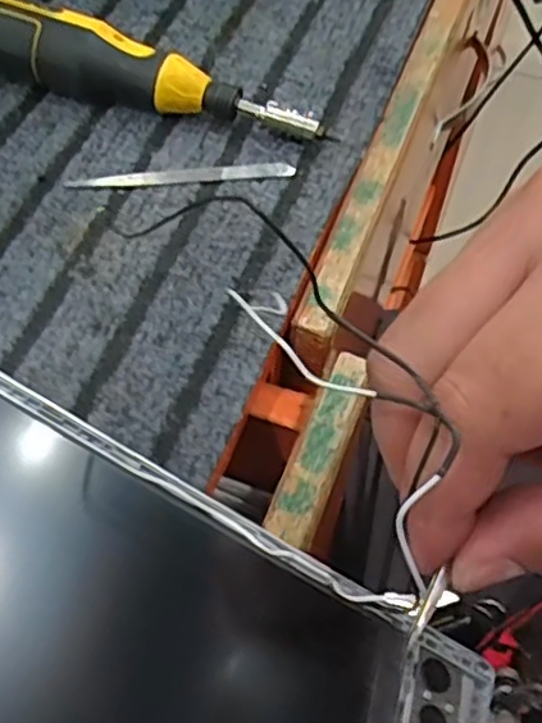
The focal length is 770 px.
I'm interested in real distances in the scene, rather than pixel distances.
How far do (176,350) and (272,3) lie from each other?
0.745 feet

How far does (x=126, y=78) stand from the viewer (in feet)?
1.17

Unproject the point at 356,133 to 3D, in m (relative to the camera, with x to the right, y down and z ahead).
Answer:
(0.040, -0.107, 0.366)

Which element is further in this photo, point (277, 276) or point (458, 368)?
point (277, 276)

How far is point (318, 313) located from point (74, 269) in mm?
103

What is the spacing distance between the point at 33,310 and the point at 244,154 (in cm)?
12.2

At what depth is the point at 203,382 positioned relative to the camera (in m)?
0.29

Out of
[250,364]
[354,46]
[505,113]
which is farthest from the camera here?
[505,113]

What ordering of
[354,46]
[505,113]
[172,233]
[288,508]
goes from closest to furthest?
[288,508], [172,233], [354,46], [505,113]

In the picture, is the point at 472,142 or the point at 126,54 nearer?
the point at 126,54

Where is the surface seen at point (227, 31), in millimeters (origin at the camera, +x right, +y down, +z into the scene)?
(-23, -173, 406)

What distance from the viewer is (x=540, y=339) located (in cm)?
15.4

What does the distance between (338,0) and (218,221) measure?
0.548 feet

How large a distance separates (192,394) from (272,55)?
0.20 metres

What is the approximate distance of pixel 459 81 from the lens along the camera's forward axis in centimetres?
71.8

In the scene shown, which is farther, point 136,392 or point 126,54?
point 126,54

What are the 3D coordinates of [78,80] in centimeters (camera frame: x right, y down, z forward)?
(-9.0, -13.2, 35.7)

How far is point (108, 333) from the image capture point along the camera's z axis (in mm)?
302

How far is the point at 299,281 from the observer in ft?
1.05

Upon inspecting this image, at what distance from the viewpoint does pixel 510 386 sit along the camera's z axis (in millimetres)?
157

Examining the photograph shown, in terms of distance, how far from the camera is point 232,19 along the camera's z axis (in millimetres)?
410

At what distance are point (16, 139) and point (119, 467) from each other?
9.67 inches

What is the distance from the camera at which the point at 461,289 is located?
0.570ft
